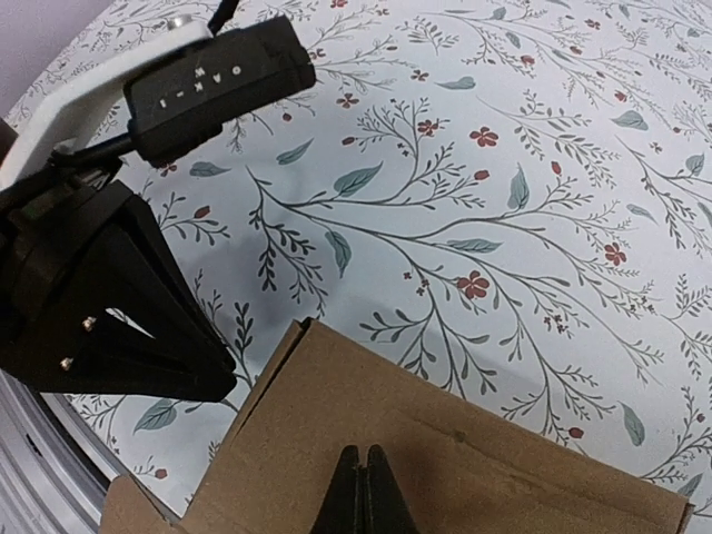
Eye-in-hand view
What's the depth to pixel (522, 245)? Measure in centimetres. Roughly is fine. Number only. 19
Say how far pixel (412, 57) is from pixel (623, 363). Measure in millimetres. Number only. 243
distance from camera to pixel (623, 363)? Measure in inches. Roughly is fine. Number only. 6
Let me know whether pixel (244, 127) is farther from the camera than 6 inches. yep
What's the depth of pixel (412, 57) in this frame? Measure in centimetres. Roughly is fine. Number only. 25
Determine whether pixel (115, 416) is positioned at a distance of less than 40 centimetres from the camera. yep
